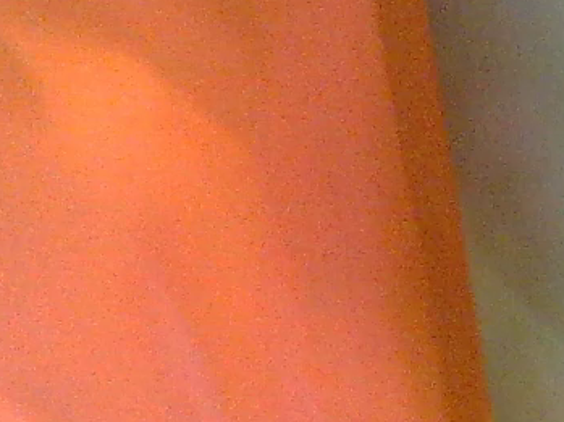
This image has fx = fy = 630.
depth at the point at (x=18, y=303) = 20.4 cm.
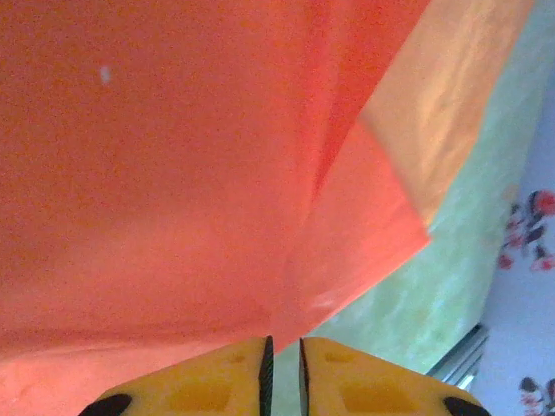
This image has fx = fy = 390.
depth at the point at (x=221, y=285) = 16.2 cm.
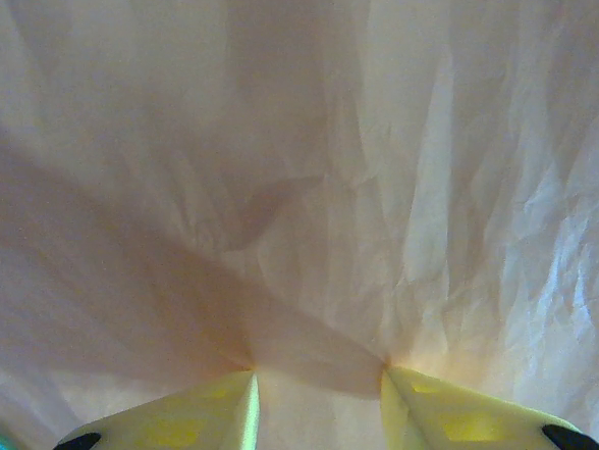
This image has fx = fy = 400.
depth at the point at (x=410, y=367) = 8.9 cm.
